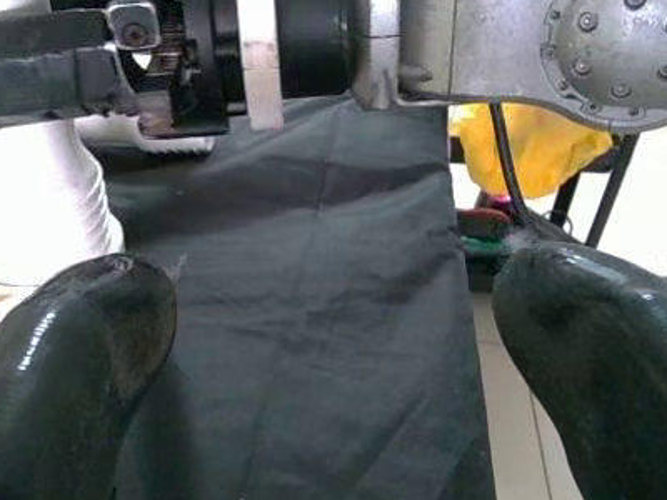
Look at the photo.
**How far away from the viewer does point [44, 90] sit? Answer in centimeters. Answer in JSON.**
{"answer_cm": 20.4}

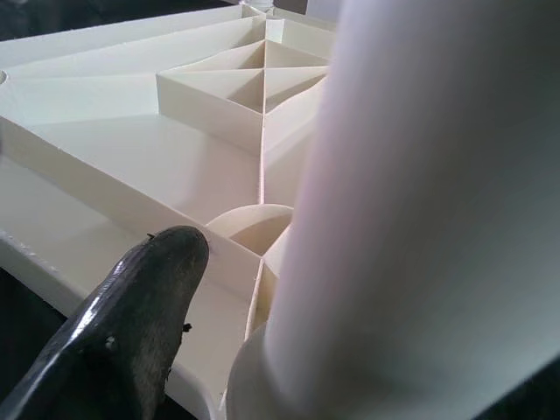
**How far away from the viewer does point [357, 172] sit? Answer in centimeters. Answer in JSON.**
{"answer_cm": 6.1}

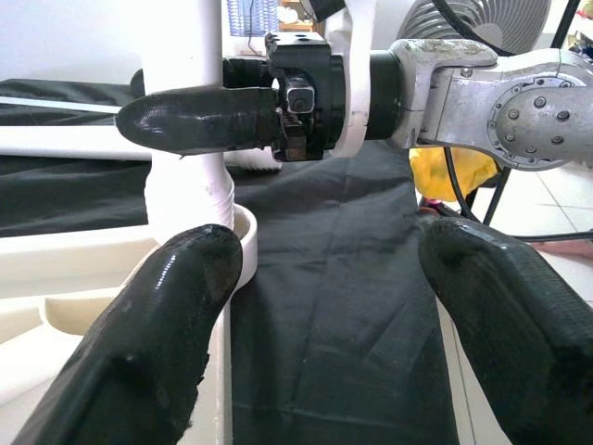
**How far away from the viewer does point [346, 380] sit? Answer in centimeters. Answer in JSON.**
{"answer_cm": 22.0}

